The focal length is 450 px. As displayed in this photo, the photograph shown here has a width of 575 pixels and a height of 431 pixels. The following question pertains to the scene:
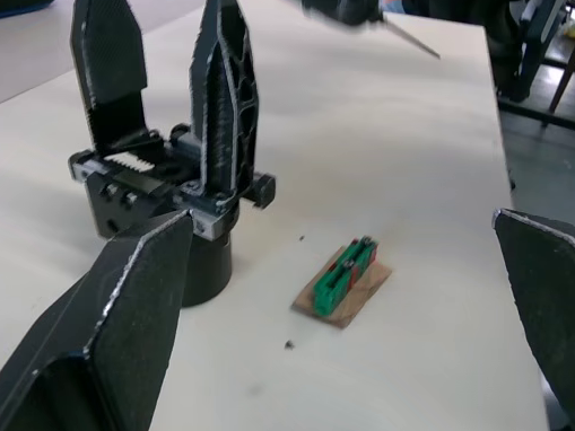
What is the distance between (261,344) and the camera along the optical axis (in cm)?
19.5

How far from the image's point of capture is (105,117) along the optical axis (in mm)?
181

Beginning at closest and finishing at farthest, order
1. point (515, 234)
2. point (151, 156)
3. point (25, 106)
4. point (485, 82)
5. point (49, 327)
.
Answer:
point (49, 327) → point (515, 234) → point (151, 156) → point (25, 106) → point (485, 82)

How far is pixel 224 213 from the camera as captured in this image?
0.553 feet

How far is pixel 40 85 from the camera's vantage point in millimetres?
373

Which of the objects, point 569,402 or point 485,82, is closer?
point 569,402

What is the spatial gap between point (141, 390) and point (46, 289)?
158 mm

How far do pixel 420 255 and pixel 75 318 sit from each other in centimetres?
20.5

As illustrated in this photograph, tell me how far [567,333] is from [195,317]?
0.159 m

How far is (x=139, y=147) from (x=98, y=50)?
0.045 metres

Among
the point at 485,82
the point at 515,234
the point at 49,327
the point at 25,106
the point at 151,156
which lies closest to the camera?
the point at 49,327

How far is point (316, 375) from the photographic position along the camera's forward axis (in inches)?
7.28

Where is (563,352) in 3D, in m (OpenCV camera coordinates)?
(0.048, 0.024, 0.075)

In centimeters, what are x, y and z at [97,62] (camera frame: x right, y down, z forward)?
(-7.0, -5.7, 16.6)

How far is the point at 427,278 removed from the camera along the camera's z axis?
0.229m

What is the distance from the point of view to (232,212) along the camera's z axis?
174mm

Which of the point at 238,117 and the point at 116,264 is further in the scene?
the point at 238,117

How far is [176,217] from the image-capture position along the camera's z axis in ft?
0.305

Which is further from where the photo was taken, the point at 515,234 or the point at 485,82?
the point at 485,82

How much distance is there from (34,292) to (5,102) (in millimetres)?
214

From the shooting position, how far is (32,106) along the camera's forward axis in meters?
0.345

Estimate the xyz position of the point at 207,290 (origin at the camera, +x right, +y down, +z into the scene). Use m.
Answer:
(-0.036, 0.034, 0.207)

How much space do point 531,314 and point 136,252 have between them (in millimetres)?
74
